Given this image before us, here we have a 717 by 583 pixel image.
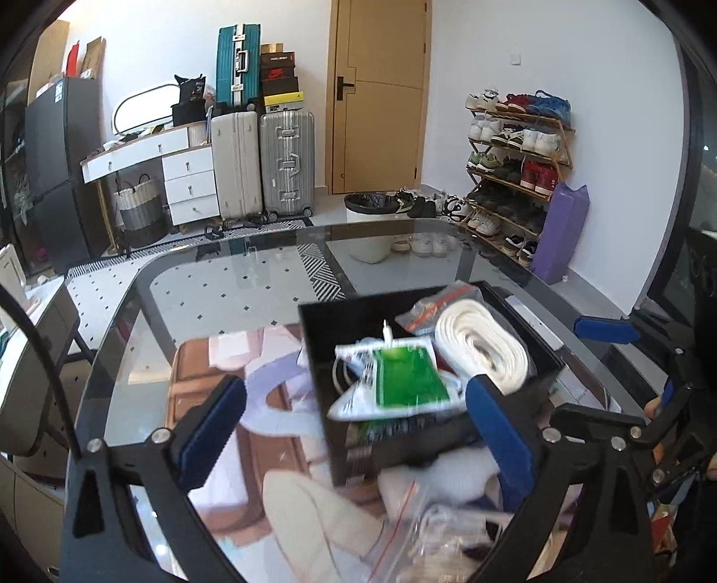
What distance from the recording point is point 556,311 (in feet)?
1.113

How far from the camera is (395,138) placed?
2.149m

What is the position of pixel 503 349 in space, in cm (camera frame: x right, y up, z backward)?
(10.7, -3.7, -17.8)

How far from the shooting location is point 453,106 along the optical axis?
69.43 inches

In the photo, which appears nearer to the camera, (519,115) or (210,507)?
(210,507)

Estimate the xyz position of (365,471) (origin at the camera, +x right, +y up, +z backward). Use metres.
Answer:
(0.005, -0.105, -0.144)

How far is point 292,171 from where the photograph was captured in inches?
62.02

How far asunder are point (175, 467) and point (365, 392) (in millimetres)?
105

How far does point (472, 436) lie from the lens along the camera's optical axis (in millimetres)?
164

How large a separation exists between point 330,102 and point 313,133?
0.615 metres

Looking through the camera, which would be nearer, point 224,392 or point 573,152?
point 224,392

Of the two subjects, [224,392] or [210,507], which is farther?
[210,507]

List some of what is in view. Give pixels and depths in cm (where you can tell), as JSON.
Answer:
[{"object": "green-and-white packet", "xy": [398, 382], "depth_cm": 15.0}, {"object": "clear zip bag", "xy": [438, 530]}, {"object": "black box", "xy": [380, 448], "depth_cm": 12.7}]

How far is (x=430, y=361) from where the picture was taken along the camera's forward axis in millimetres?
171

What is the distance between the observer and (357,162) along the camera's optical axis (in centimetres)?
218.6

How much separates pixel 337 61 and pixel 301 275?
86.18 inches

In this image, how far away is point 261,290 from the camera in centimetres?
35.1

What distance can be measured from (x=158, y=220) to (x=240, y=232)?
65.9cm
